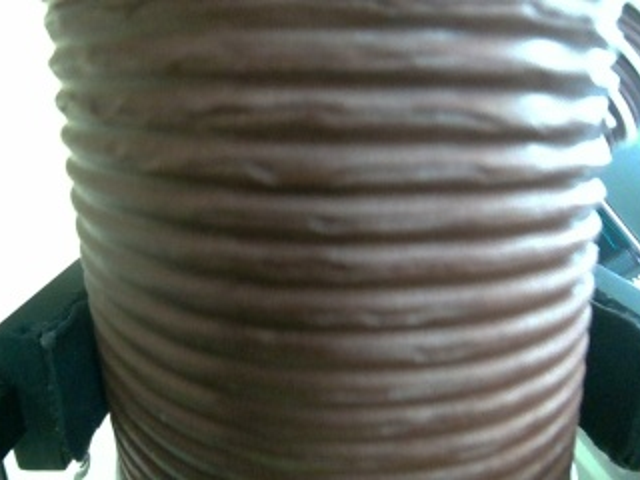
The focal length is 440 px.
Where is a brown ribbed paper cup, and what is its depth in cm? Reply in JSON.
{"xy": [341, 153], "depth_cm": 4.5}
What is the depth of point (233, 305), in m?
0.051
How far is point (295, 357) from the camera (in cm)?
5.1
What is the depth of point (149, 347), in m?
0.058
